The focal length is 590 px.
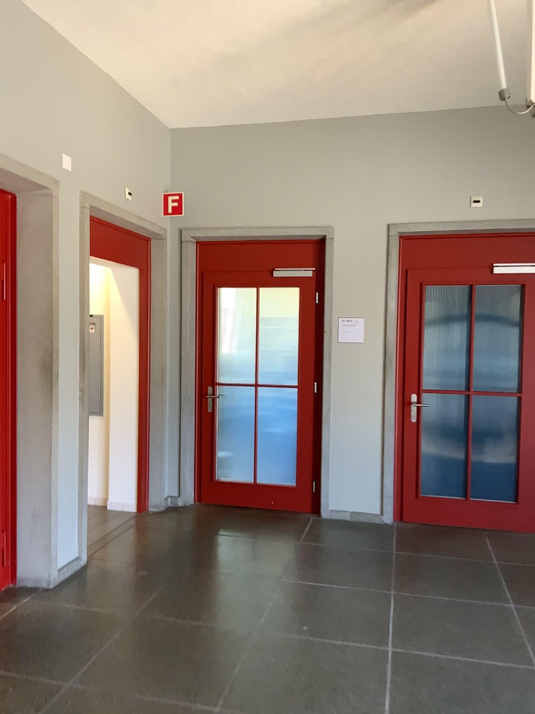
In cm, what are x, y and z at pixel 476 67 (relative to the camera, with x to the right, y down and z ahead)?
(137, -183, 384)

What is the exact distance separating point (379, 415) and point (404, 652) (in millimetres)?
2251

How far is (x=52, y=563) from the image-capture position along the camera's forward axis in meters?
3.63

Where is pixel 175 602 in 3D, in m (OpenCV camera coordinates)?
(-0.52, 1.45, 3.39)

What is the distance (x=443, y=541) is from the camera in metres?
4.50

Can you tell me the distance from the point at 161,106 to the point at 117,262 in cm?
131

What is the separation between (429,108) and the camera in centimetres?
469

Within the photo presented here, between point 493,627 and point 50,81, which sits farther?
point 50,81

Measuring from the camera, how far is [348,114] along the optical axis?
4.89 m

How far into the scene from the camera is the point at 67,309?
12.3 feet

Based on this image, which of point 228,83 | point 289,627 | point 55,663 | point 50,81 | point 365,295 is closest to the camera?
point 55,663

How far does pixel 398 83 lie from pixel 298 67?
76 cm

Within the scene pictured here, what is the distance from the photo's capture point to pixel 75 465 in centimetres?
384

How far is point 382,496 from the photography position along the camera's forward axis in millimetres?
4938

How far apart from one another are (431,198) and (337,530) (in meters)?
2.80

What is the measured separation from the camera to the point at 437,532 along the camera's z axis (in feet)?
15.4

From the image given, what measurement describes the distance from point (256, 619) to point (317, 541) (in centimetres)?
131

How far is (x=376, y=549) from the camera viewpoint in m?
4.29

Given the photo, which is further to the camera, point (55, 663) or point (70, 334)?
point (70, 334)

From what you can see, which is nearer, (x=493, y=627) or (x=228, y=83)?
(x=493, y=627)

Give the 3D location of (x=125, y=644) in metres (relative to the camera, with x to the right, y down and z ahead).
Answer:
(-0.70, 1.46, 2.93)

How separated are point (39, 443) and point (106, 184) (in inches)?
72.5

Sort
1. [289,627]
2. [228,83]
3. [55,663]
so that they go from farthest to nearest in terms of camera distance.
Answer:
[228,83]
[289,627]
[55,663]
